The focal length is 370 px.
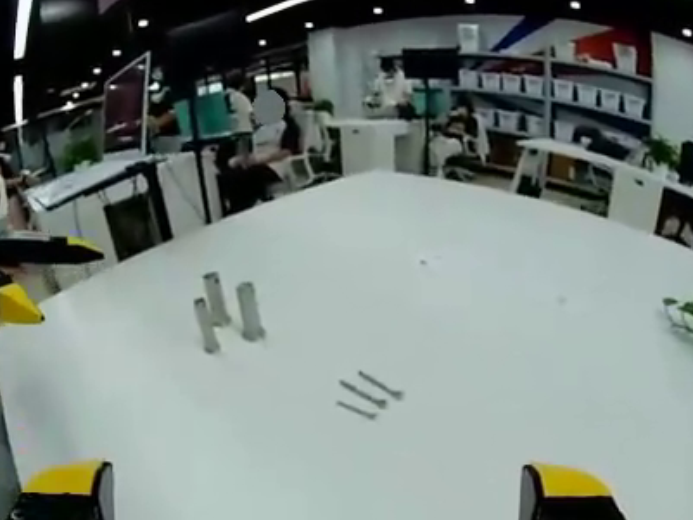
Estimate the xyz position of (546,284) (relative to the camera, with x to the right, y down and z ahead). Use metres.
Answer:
(0.306, 0.027, 0.499)

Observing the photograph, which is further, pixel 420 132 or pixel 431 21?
pixel 431 21

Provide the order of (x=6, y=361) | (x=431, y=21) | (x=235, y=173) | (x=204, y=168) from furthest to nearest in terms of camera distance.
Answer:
(x=431, y=21) > (x=235, y=173) > (x=204, y=168) > (x=6, y=361)

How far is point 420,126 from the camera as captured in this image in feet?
13.299

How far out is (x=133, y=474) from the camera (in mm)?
222

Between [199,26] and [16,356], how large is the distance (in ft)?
6.521

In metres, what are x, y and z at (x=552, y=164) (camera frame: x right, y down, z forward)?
(2.873, -1.385, 4.430)

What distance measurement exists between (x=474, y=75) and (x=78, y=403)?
5.979 meters

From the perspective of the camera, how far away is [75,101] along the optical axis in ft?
12.611

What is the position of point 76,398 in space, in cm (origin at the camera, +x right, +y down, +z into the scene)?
(-28.7, 14.2, 29.4)

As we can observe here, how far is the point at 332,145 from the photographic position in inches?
148.74

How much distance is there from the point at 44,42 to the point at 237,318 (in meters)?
5.286

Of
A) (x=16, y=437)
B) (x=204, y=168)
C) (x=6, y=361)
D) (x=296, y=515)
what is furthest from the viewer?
(x=204, y=168)

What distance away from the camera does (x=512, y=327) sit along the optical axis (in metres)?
0.405

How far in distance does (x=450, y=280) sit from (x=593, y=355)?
0.228m

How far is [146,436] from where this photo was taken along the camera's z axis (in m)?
0.260

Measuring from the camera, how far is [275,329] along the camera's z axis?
1.354ft

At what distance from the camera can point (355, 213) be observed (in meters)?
0.800

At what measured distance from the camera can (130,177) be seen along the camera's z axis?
26.72 inches

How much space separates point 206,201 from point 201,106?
1.858 feet

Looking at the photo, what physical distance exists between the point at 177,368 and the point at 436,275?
37.1 centimetres

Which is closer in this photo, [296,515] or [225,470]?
[296,515]

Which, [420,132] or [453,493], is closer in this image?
[453,493]
